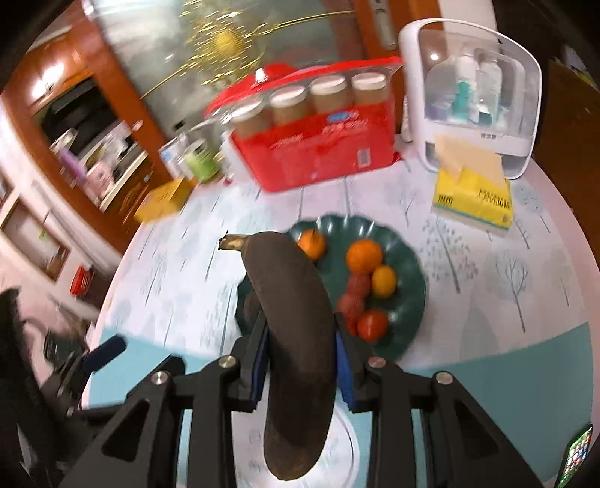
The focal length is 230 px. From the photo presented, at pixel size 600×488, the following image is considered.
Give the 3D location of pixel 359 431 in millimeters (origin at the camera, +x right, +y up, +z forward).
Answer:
(63, -187, 191)

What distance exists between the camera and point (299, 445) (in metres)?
0.083

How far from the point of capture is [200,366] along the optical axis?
28.6 centimetres

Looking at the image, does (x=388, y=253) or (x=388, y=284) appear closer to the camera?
(x=388, y=284)

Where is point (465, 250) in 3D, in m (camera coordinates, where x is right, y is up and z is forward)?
(0.235, 0.012, 0.266)

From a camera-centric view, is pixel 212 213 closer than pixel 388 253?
No

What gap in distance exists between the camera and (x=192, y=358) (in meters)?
0.296

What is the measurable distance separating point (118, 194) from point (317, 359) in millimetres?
1582

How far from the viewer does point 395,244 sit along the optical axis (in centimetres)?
28.1

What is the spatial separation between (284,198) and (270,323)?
36.2 cm

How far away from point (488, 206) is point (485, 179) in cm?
4.2

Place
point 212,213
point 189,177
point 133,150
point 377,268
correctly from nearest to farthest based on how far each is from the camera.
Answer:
1. point 377,268
2. point 212,213
3. point 189,177
4. point 133,150

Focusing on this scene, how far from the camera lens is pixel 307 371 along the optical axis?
91 mm

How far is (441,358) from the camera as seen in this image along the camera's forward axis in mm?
206

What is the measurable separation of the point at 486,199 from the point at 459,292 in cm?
14.1

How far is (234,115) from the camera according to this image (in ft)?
0.978

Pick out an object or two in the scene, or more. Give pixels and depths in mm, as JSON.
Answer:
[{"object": "blackened banana", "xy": [296, 338], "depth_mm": 97}, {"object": "white plate", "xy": [347, 443], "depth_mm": 185}]

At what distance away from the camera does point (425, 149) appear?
0.329m
